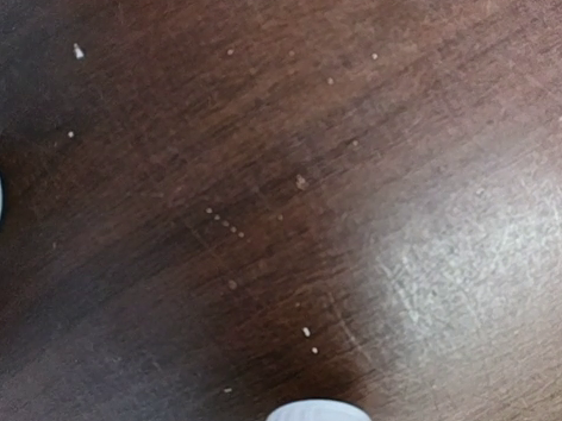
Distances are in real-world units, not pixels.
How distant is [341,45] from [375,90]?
0.014 meters

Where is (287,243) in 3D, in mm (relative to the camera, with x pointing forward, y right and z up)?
(96, 2, -8)

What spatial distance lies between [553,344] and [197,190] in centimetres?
11.2

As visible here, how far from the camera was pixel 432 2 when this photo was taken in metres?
0.086

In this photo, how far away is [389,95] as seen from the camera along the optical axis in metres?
0.090

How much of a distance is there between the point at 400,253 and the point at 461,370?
4.1cm

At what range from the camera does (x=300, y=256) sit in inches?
3.79

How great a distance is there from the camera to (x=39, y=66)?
91mm

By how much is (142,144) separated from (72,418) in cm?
9.1

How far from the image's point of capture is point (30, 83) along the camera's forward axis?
0.301 feet

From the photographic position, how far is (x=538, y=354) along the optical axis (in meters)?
0.098

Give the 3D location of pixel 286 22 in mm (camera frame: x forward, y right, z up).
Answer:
(88, 1, 45)

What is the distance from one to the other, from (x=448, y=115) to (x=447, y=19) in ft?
0.082

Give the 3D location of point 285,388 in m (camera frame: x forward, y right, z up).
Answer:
(0.102, 0.001, -0.048)

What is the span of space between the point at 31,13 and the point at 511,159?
13.5 cm

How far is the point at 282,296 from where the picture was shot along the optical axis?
3.85 inches

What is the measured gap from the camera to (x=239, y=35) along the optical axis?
0.089m

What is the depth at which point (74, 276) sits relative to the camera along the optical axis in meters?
0.099

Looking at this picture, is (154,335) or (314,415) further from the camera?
(154,335)
